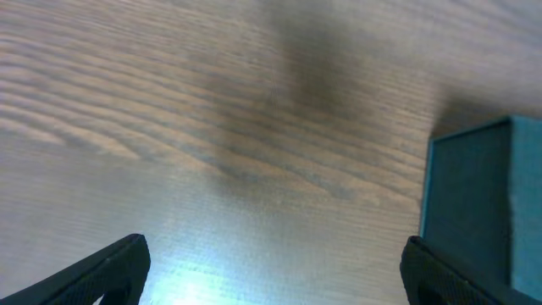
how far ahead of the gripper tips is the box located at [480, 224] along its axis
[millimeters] Roughly 66 mm ahead of the tips.
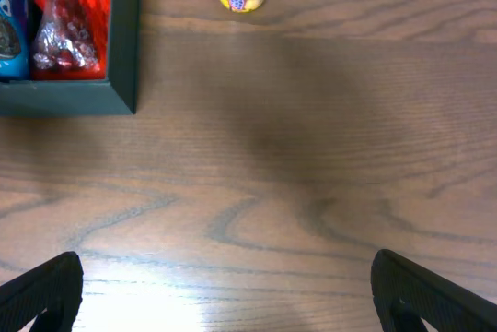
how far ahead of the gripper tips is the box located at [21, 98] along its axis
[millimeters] Roughly 184 mm ahead of the tips.
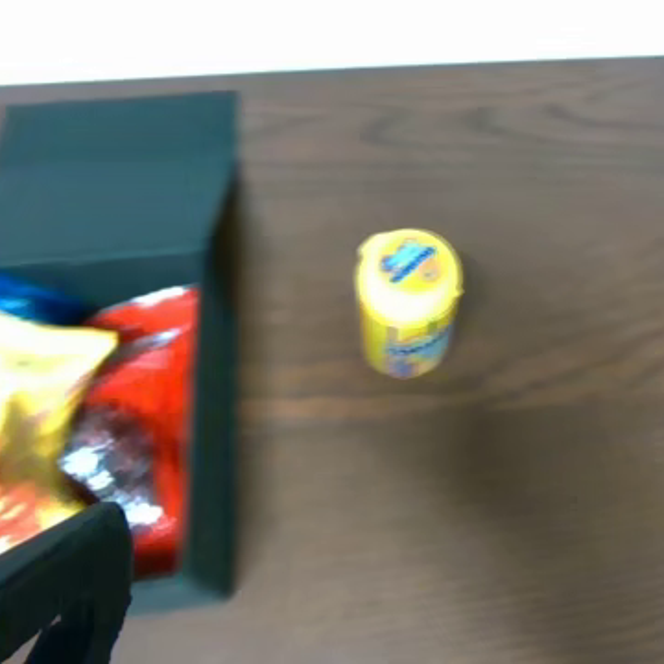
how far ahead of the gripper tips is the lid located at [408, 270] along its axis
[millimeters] Roughly 233 mm ahead of the tips.
